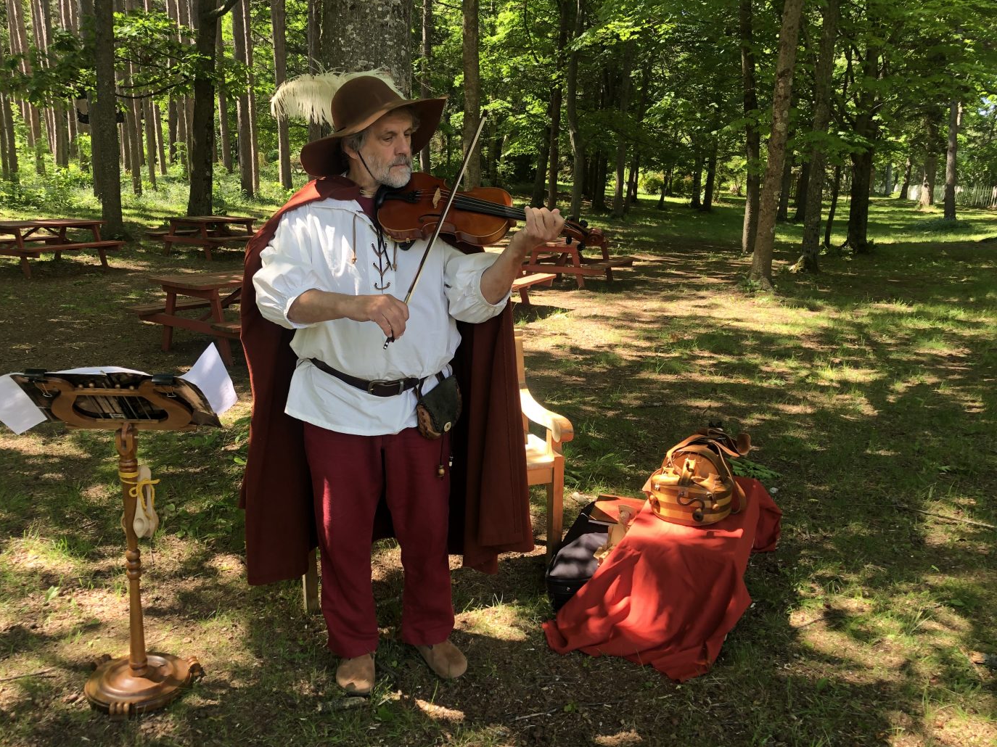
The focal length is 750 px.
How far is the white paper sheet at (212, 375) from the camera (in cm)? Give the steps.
Endpoints: (196, 360), (236, 402)
Real size ≈ 17.6 cm
Apparent size = √((236 - 196)² + (402 - 360)²) = 58 px
Depth = focal length × real size / apparent size = 750 × 17.6 / 58 = 227.6 cm
